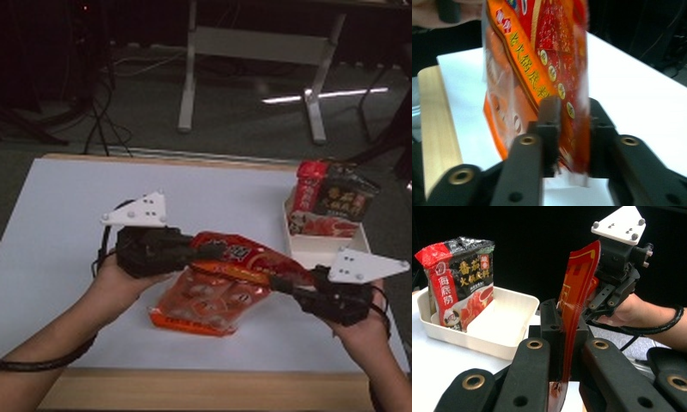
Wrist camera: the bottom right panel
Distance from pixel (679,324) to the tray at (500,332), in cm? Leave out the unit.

37.3

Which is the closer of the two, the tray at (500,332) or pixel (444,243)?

pixel (444,243)

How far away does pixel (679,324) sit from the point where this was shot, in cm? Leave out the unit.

36.0

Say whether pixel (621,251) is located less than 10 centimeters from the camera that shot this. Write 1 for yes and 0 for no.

0

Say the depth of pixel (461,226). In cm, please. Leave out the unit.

108.7

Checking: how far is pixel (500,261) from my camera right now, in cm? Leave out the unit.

113.5

